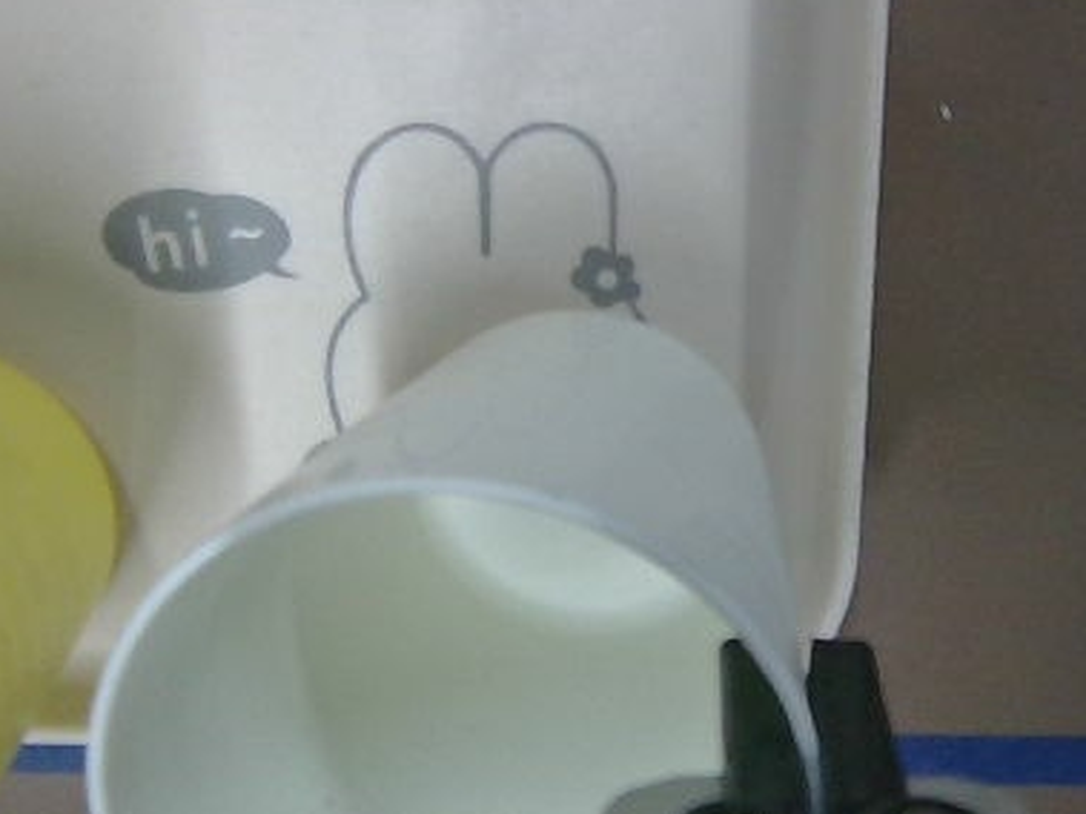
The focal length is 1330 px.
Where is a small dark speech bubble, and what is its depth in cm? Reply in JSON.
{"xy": [179, 239], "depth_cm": 20.5}
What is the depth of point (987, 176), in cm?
20.7
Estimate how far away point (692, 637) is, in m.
0.202
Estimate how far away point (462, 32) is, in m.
0.198
